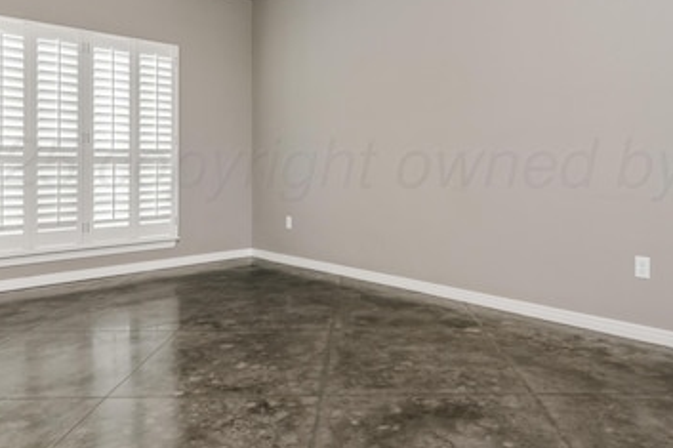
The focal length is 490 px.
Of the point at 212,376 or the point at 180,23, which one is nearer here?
the point at 212,376

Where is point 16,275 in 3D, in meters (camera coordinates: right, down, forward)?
(-2.66, 0.40, 4.34)

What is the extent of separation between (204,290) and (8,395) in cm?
190

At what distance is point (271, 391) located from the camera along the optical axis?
2.41 metres

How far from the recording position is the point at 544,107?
3.24 meters

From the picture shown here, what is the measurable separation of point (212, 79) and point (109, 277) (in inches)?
88.1

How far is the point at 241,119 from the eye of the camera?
5539 mm

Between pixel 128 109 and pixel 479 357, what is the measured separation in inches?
150

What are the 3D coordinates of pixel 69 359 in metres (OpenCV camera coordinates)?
(-1.43, 0.71, 2.86)

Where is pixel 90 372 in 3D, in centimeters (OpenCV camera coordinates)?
(-124, 73, 268)

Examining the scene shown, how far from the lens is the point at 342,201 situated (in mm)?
4710

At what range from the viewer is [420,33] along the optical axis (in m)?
3.91

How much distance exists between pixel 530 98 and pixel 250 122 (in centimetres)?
330

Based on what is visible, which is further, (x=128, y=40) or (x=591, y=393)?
(x=128, y=40)

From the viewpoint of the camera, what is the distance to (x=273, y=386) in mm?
2474

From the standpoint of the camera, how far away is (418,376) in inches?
101

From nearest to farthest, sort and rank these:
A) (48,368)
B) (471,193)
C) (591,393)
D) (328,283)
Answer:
1. (591,393)
2. (48,368)
3. (471,193)
4. (328,283)

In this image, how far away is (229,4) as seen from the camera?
529 cm

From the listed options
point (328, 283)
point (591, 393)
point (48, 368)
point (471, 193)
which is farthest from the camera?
point (328, 283)

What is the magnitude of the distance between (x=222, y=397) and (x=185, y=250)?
3.13 metres

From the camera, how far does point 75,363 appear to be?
2.80 m

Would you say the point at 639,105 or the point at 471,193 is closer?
the point at 639,105

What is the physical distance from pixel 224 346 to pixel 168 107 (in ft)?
9.52
